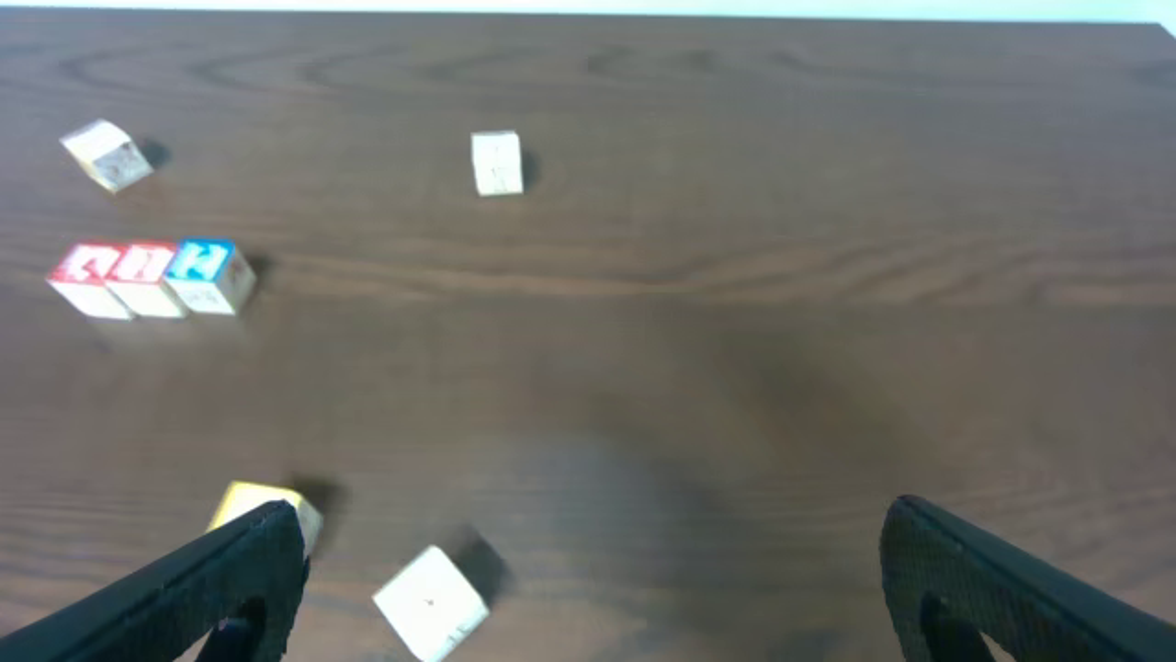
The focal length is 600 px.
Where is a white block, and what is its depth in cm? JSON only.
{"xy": [497, 144], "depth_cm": 39.6}
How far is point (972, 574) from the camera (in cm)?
7.1
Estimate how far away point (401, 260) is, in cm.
37.5
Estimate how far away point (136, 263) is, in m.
0.33
